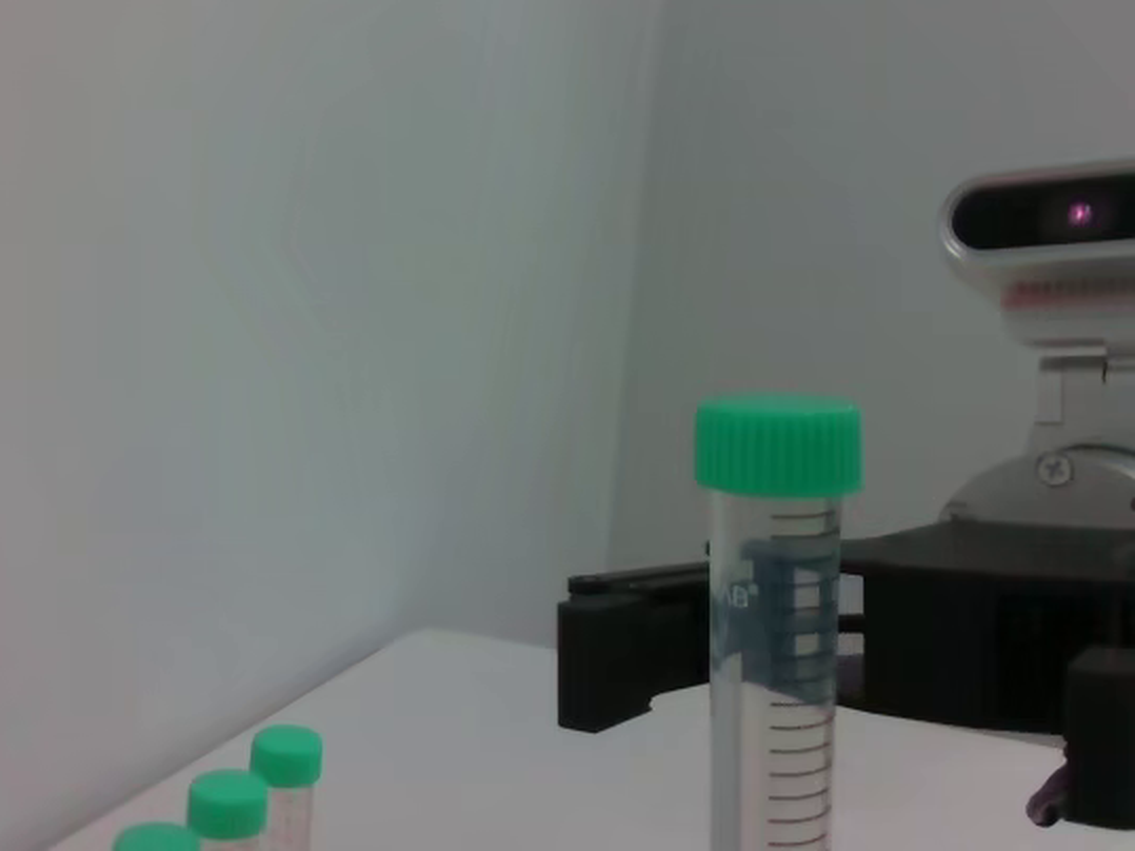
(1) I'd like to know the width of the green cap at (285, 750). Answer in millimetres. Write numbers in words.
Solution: Twenty millimetres.
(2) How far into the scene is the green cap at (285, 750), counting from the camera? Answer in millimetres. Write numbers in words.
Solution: Three hundred sixty-nine millimetres.
